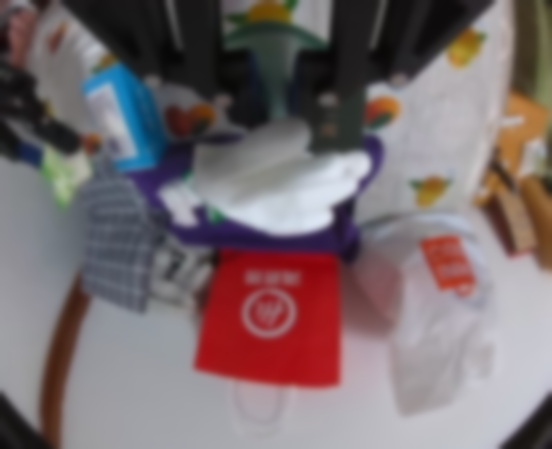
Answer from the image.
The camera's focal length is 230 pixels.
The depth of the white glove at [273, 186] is 10 cm.
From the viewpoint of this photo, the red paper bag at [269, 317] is 35 cm away.
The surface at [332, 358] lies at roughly 30 cm from the camera.
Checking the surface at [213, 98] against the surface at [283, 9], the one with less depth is the surface at [213, 98].
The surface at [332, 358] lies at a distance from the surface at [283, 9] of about 46 cm.
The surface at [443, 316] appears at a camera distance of 22 cm.
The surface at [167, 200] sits 35 cm from the camera.
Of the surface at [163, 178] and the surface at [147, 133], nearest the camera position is the surface at [147, 133].
